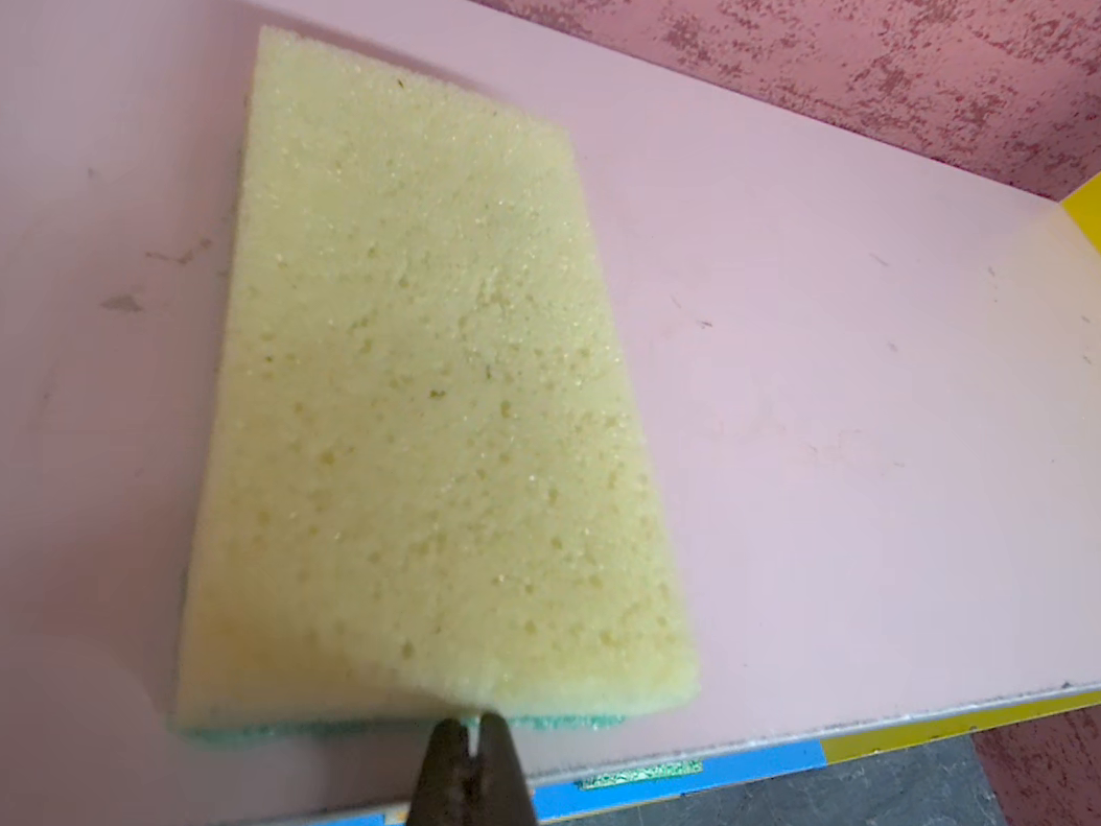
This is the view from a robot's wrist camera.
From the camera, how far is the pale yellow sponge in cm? about 9.8 cm
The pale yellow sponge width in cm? about 7.1 cm
